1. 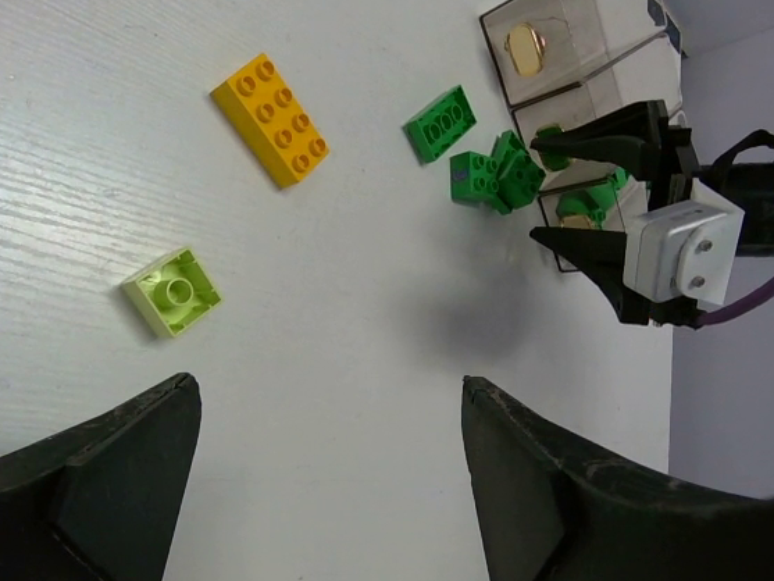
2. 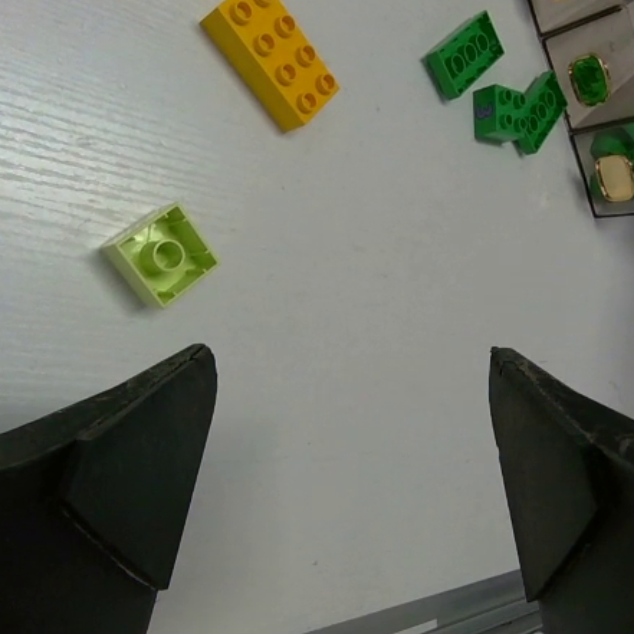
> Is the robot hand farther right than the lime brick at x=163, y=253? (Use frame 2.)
Yes.
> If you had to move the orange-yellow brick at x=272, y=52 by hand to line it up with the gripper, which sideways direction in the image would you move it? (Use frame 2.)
Right.
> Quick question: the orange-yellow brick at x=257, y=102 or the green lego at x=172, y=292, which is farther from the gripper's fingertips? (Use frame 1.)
The orange-yellow brick.
